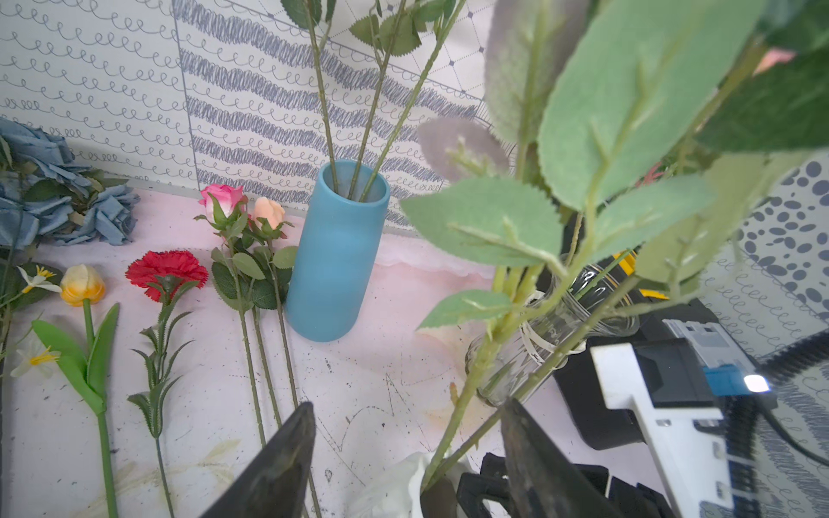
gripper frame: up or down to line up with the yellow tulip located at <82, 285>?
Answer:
Down
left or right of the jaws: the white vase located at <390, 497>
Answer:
Left
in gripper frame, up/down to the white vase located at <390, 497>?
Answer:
Down: 0.119 metres
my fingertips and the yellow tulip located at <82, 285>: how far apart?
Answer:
0.405 metres
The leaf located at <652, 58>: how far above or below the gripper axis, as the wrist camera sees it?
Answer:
Up: 0.093 metres
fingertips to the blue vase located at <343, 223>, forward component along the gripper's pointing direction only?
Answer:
0.186 metres
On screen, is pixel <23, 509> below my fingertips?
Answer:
Yes
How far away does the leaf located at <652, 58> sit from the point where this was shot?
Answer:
0.051 metres
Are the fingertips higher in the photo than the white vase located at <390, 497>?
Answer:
Yes
